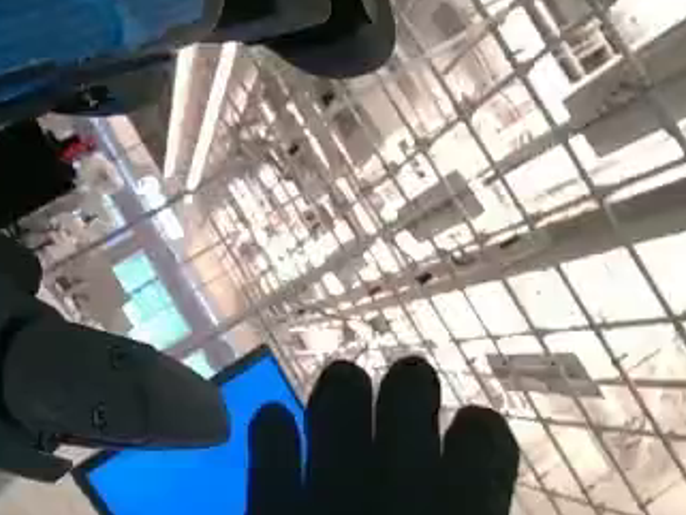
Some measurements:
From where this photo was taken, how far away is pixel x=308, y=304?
Estimated at 589.6 cm.

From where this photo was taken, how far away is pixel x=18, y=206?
Estimated at 163.7 cm.

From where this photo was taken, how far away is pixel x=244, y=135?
Estimated at 570.7 cm.

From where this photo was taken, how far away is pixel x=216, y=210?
Estimated at 564.8 cm.

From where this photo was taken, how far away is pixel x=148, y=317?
Estimated at 526.1 cm.

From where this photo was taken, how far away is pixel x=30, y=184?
Estimated at 164.8 cm.

